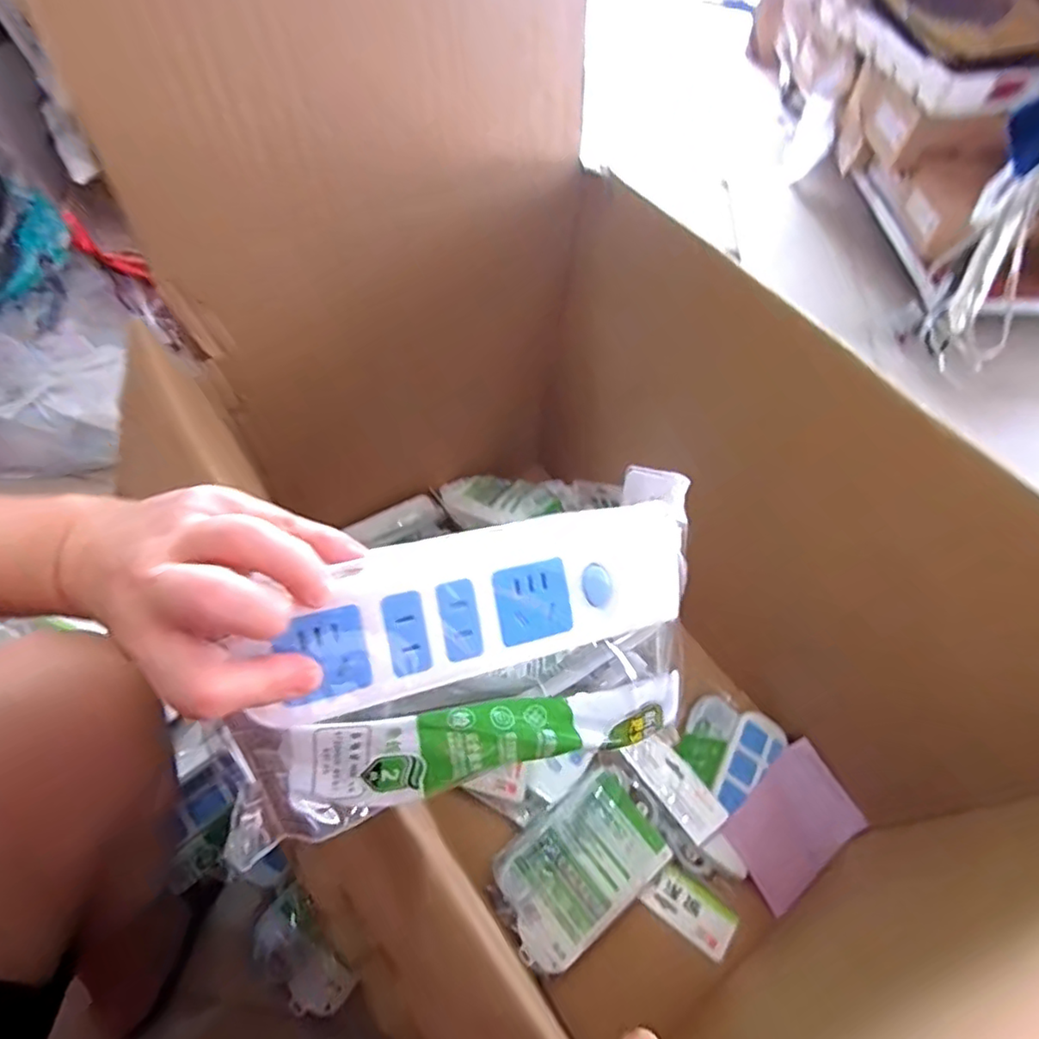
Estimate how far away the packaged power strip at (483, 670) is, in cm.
27.7
